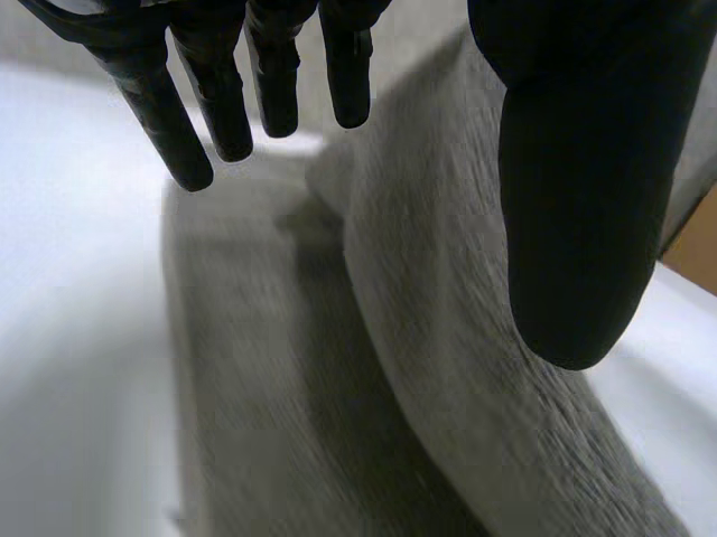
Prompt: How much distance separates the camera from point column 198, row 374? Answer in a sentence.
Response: The distance between the camera and point column 198, row 374 comes out to 0.216 metres.

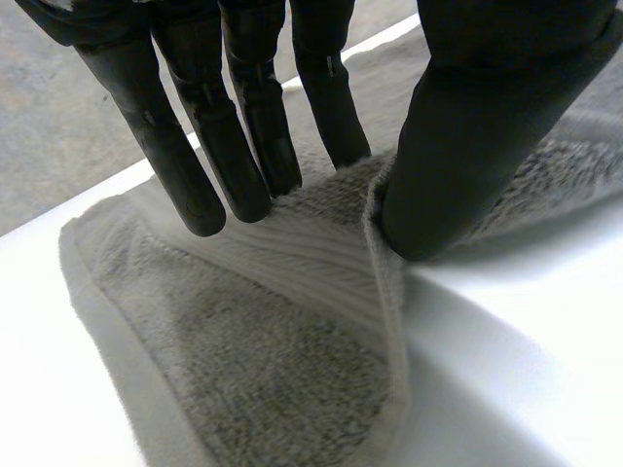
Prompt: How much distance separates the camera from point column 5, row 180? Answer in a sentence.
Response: The distance between the camera and point column 5, row 180 comes out to 0.532 metres.

